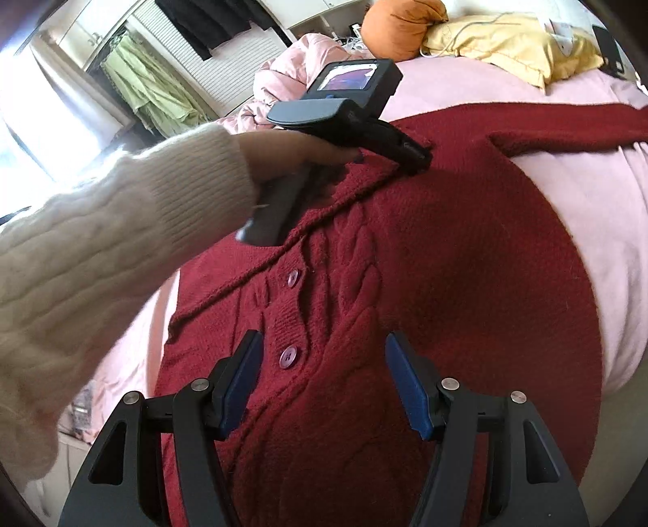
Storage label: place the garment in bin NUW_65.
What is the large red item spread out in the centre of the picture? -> It is a knitted cardigan.
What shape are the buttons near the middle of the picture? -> Round
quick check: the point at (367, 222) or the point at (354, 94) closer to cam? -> point at (354, 94)
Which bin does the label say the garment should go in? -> The label says it should go in bin NUW_65.
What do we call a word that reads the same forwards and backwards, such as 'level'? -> It is called a palindrome.
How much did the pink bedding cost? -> The photo can't tell us what the pink bedding cost.
